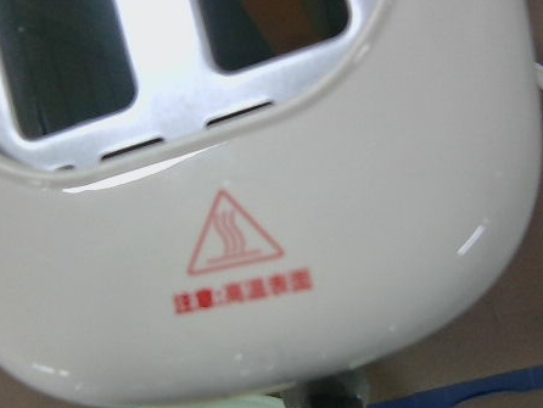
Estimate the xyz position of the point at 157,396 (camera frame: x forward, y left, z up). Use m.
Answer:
(0.107, 0.022, -0.037)

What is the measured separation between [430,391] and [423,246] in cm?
16.9

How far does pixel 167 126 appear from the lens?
107mm

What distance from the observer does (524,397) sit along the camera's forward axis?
0.231 m

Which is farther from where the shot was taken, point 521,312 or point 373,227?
point 521,312

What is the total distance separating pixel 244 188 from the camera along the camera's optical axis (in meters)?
0.100

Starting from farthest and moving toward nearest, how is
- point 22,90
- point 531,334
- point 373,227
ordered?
point 531,334 → point 22,90 → point 373,227

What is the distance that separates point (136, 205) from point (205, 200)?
0.013m

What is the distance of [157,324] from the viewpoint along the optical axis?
10.3 cm

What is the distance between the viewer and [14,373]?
4.49 inches

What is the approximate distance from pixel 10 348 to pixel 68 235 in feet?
0.086

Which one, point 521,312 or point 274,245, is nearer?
point 274,245

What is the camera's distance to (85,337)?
0.106m

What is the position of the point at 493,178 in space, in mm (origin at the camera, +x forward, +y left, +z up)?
(94, -38, 4)

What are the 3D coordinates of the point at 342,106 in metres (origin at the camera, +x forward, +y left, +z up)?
(0.097, -0.012, 0.017)

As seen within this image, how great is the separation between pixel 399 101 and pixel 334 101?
0.011 metres

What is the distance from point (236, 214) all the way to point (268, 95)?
23 mm

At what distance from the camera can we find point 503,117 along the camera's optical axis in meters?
0.095

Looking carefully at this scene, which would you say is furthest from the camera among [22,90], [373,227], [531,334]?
[531,334]

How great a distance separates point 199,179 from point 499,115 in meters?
0.053

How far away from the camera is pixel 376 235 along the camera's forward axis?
95 millimetres

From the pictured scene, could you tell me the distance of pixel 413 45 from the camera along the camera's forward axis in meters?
0.096
